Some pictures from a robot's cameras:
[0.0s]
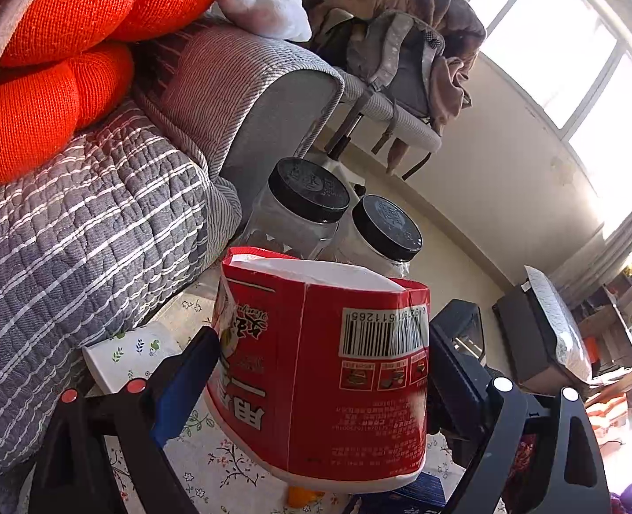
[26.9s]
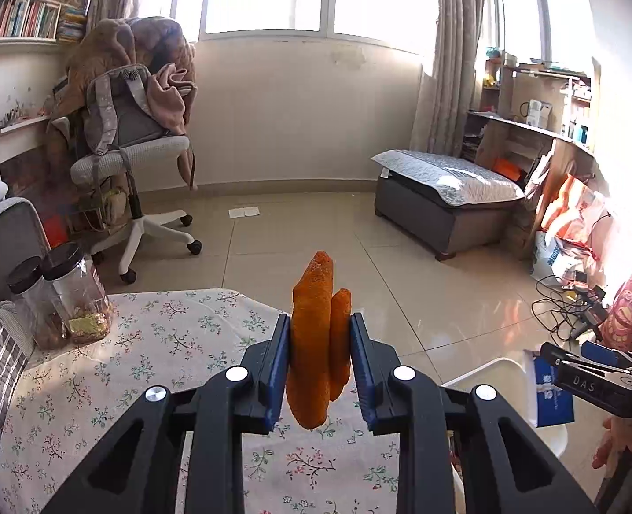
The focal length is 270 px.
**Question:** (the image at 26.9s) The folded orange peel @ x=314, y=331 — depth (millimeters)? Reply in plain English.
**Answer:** Maybe 106 millimetres.

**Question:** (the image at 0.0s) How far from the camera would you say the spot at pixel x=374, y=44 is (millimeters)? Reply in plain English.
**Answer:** That's 690 millimetres.

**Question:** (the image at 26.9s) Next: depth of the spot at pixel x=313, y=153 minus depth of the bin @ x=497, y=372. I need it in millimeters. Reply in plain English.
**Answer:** Around 1313 millimetres deeper.

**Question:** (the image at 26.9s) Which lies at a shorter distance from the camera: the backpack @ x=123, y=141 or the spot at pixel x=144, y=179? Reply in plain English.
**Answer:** Closer: the backpack @ x=123, y=141

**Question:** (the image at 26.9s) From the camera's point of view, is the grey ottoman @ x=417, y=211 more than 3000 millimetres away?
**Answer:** No

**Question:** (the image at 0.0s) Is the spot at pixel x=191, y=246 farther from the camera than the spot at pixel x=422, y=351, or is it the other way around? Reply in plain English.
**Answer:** The spot at pixel x=191, y=246 is the farther one.

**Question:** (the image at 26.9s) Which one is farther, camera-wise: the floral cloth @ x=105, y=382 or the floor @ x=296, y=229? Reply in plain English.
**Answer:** My answer is the floor.

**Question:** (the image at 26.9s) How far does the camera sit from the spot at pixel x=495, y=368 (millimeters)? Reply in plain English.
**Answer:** Maybe 356 millimetres.

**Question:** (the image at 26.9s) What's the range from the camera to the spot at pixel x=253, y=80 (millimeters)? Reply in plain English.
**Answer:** Its depth is about 1355 millimetres.

